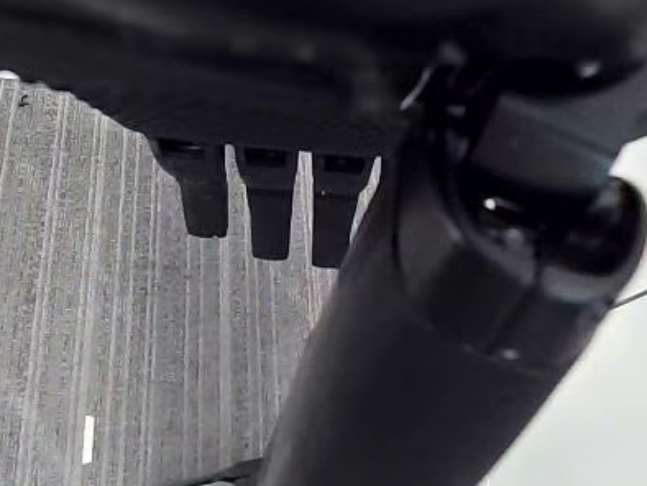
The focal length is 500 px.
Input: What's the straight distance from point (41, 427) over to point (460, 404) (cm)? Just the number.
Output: 61.4
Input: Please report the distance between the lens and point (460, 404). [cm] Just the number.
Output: 6.4
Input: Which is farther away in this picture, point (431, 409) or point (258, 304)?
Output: point (258, 304)
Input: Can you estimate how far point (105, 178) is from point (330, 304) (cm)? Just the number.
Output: 68.8
